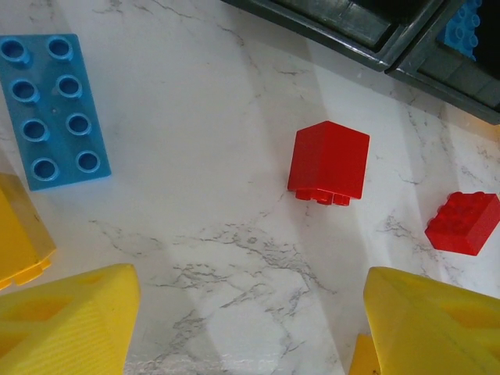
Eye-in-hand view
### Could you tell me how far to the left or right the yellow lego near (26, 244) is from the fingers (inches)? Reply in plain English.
3.3 inches to the left to line up with the yellow lego near (26, 244).

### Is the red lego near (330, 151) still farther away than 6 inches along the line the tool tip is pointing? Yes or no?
No.

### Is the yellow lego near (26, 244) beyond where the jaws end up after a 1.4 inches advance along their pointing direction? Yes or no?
No.

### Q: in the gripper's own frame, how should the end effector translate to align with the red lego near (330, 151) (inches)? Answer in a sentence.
Slide 1.7 inches to the right and 0.3 inches up.

